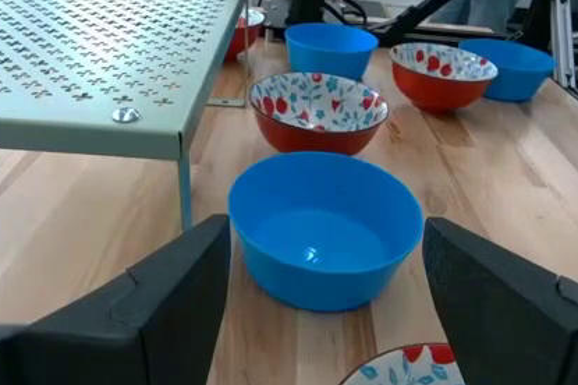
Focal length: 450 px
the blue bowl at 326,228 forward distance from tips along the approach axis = 196 millimetres
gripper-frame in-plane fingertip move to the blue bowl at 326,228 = 13 millimetres right, 102 millimetres down
